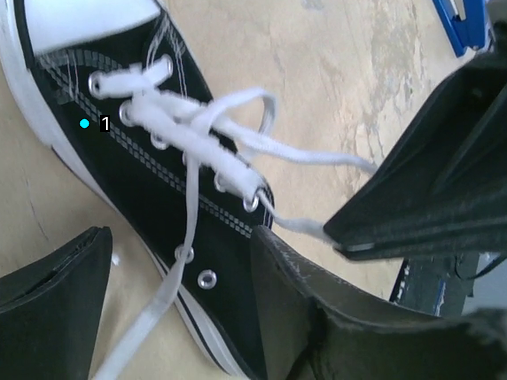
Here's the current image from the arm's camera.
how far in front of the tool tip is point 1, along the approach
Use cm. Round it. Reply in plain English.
4 centimetres.
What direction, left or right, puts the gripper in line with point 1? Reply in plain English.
Going by the photo, left.
